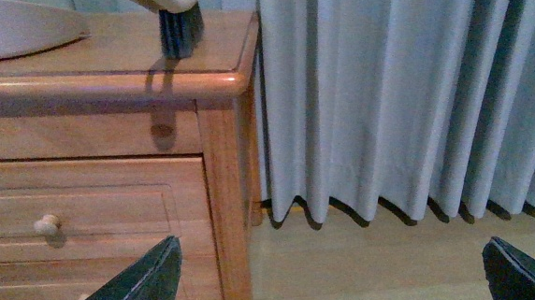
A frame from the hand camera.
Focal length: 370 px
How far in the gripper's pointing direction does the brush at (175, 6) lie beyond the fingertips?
Roughly 0.344 meters.
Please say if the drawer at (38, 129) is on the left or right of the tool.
Going by the photo, left.
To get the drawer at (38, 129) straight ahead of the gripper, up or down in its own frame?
Move the gripper down.
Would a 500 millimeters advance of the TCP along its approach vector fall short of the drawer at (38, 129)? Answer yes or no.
no
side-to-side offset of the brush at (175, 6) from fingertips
0.139 meters left, approximately.
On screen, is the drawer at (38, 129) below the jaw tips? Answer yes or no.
No.
